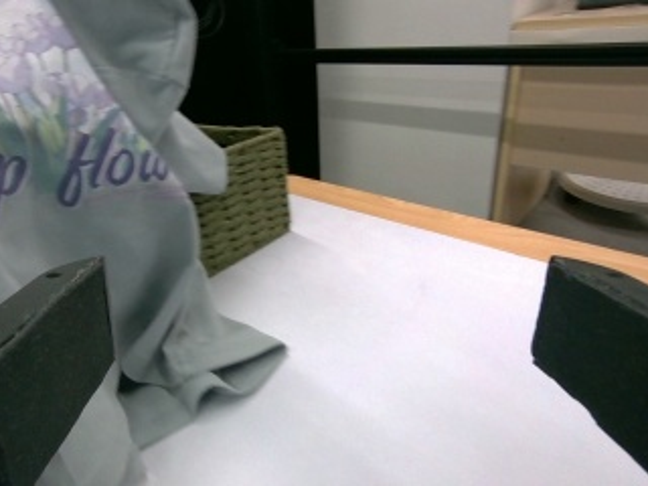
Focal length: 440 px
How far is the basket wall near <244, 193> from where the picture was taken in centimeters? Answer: about 43.6 cm
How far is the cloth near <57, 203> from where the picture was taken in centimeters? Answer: about 23.5 cm
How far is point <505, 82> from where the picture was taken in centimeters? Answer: about 139.7 cm
